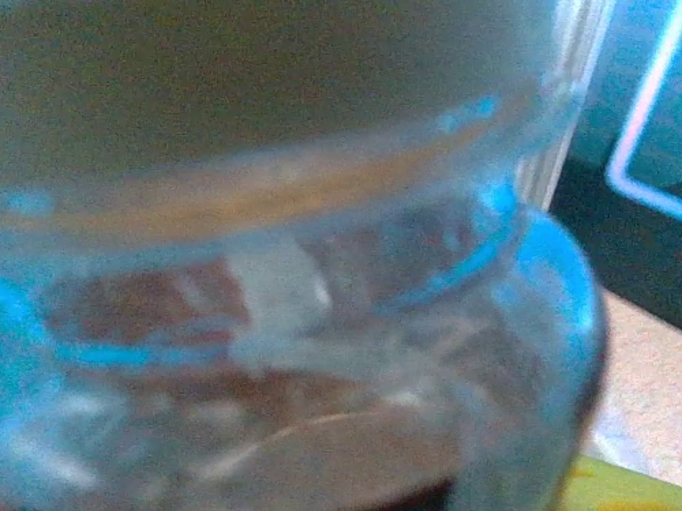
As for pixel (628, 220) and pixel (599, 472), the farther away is pixel (628, 220).
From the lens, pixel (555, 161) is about 595 millimetres away.
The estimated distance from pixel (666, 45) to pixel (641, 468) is 394 millimetres.
